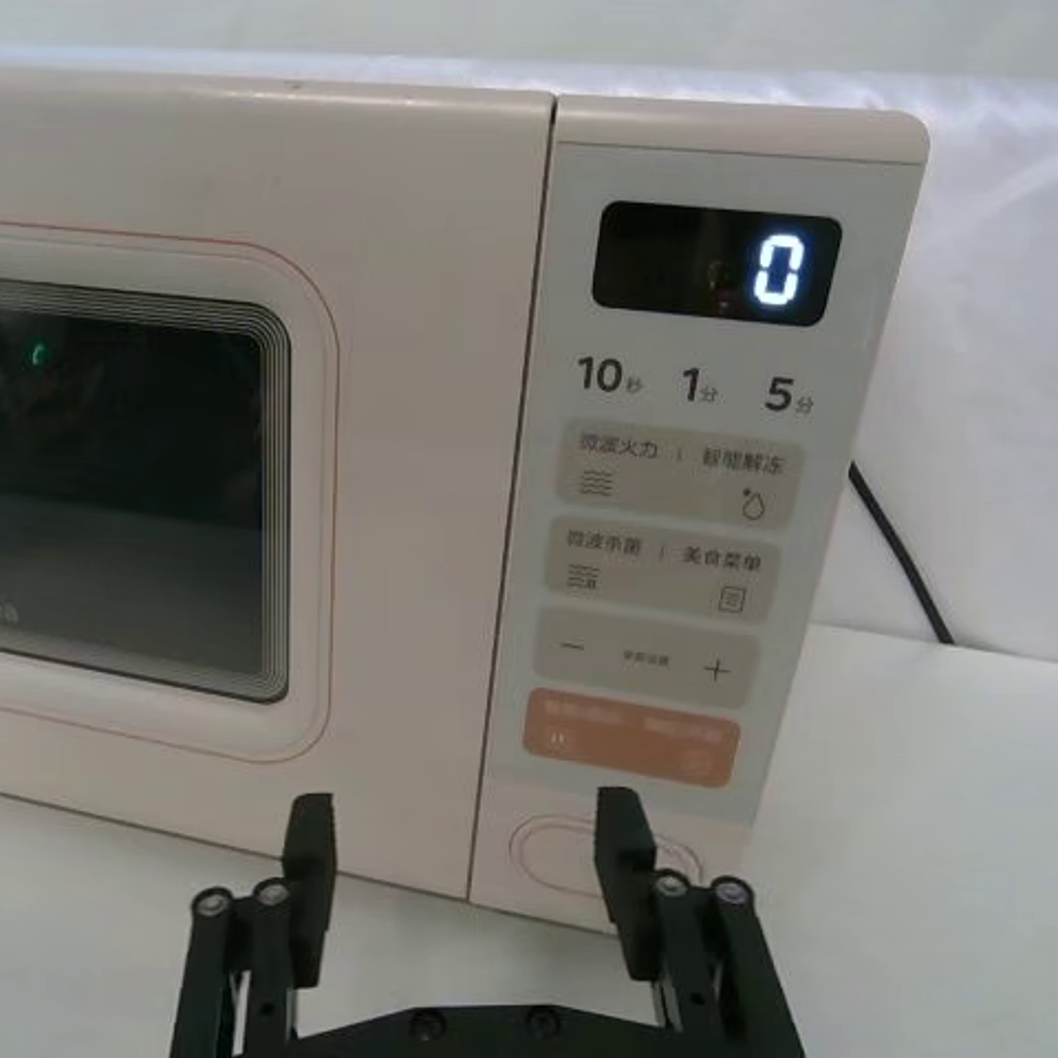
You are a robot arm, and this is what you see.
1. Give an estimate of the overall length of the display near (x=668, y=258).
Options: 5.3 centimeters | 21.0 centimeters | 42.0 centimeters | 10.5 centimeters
5.3 centimeters
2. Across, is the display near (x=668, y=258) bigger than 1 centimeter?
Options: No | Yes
Yes
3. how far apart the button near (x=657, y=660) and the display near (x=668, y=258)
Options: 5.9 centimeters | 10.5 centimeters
10.5 centimeters
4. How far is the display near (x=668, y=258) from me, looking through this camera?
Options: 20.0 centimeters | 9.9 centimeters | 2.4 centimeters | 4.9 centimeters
20.0 centimeters
